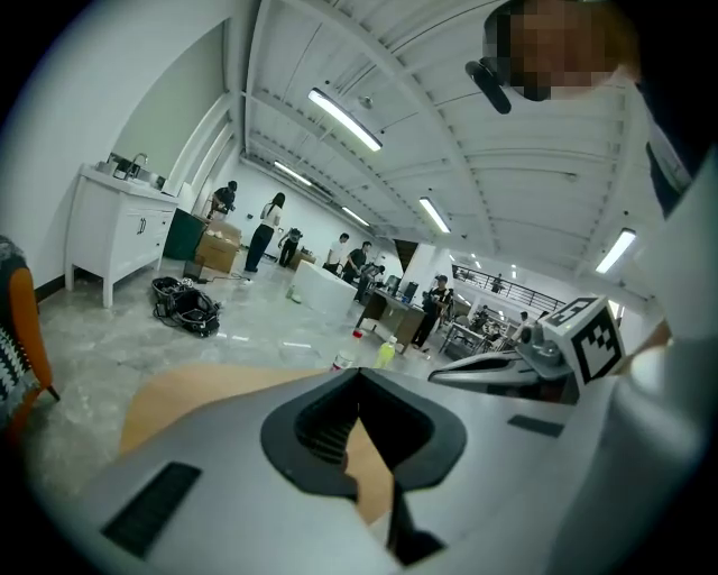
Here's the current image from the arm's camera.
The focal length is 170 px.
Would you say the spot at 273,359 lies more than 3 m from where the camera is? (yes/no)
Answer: No
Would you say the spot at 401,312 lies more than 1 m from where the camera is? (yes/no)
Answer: Yes
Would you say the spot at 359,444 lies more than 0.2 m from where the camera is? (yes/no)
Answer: Yes
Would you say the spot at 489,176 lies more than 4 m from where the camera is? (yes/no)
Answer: No
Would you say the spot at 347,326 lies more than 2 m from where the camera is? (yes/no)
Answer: Yes
